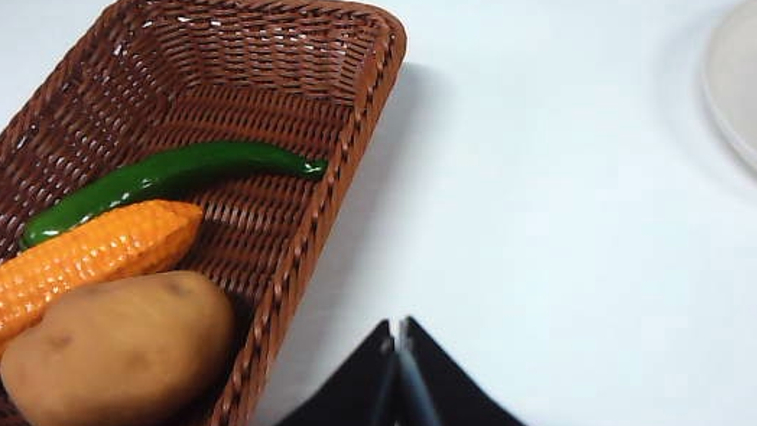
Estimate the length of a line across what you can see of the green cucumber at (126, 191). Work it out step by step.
Actual size ~ 13.6 cm
Endpoints: (35, 213), (292, 153)
Apparent size = sqrt((292 - 35)**2 + (213 - 153)**2) = 264 px
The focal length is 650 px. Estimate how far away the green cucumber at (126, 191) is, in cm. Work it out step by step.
Distance = focal length * actual size / apparent size = 650 * 13.6 / 264 = 33.5 cm
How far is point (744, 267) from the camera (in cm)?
33.4
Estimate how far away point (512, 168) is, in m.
0.390
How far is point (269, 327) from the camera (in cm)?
26.5
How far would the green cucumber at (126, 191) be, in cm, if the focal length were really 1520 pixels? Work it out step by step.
Distance = focal length * actual size / apparent size = 1520 * 13.6 / 264 = 78.3 cm
